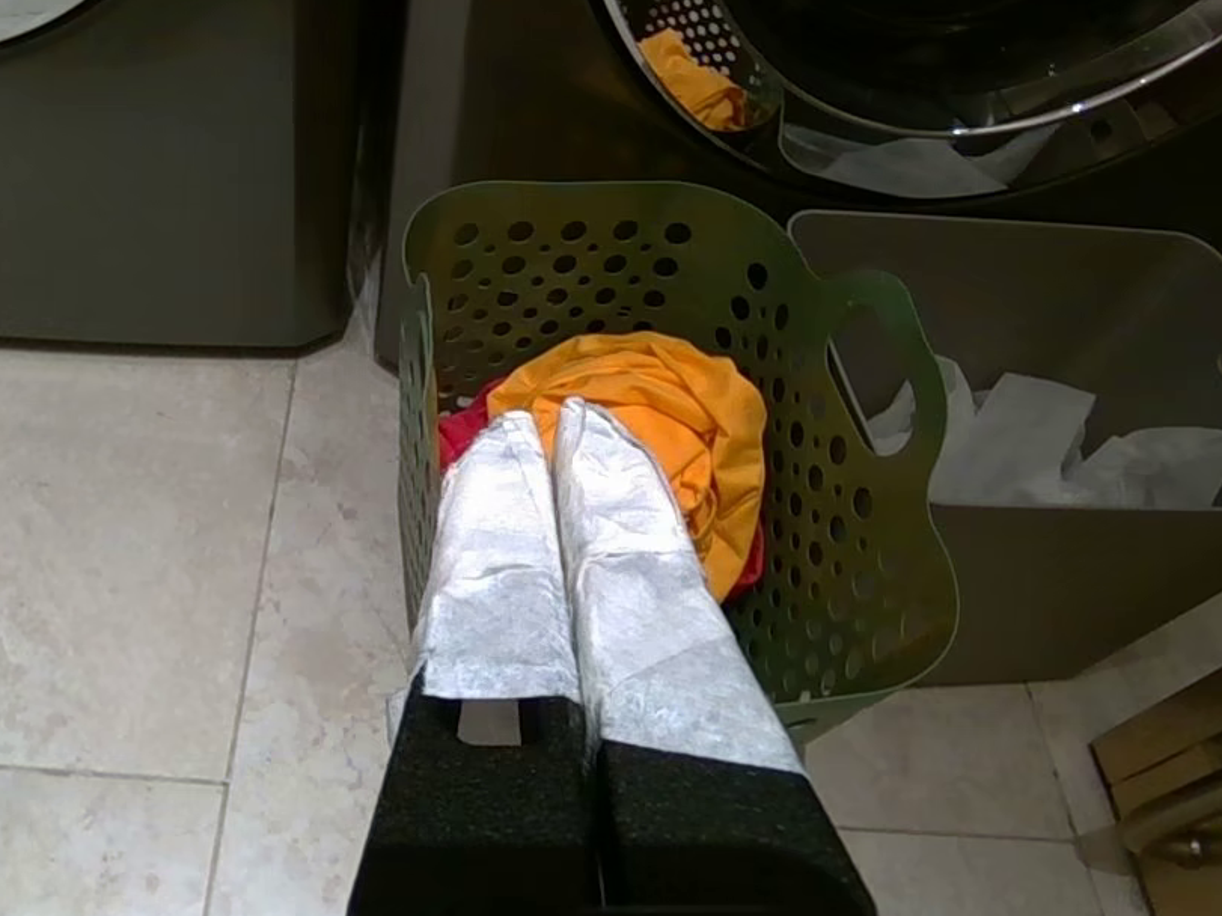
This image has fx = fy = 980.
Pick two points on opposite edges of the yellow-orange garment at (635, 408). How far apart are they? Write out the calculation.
Physical size ≈ 19.4 cm
Endpoints: (559, 346), (758, 508)
Apparent size = sqrt((758 - 559)^2 + (508 - 346)^2) = 257 px
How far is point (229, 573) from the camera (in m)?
0.80
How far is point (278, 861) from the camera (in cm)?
67.6
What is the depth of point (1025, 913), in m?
0.73
